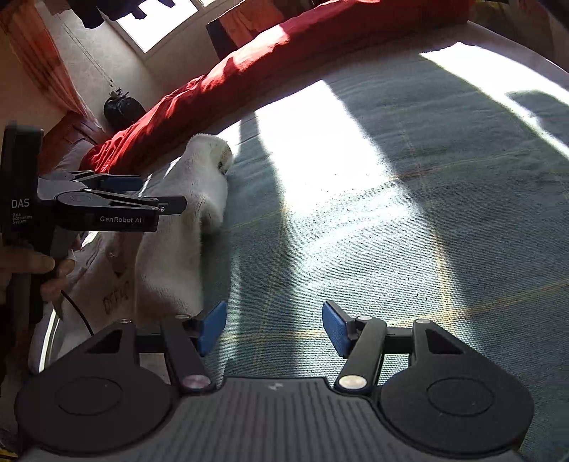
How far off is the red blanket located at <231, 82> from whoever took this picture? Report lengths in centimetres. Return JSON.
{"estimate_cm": 66.4}
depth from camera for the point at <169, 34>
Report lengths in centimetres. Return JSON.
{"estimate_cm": 172.1}
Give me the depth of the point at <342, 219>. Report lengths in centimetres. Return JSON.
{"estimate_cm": 25.8}
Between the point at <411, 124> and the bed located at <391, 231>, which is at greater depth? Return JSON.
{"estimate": "point at <411, 124>"}
